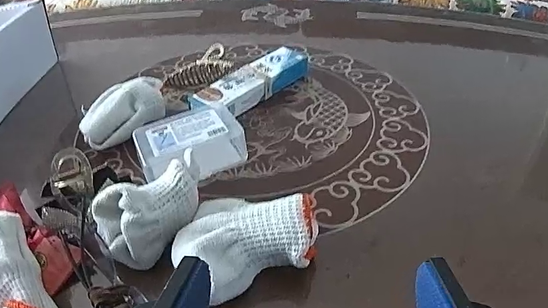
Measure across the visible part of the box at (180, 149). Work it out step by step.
Physical size: about 8.9 cm
Edge pixels: (140, 162), (242, 131)
Apparent size = sqrt((242 - 140)^2 + (162 - 131)^2) = 107 px
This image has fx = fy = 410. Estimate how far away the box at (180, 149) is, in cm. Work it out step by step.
Depth = focal length * physical size / apparent size = 410 * 8.9 / 107 = 34.1 cm
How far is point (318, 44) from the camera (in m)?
0.544
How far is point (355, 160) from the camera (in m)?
0.365
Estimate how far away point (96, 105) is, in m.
0.362
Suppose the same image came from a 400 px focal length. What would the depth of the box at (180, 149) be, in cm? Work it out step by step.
Depth = focal length * physical size / apparent size = 400 * 8.9 / 107 = 33.3 cm
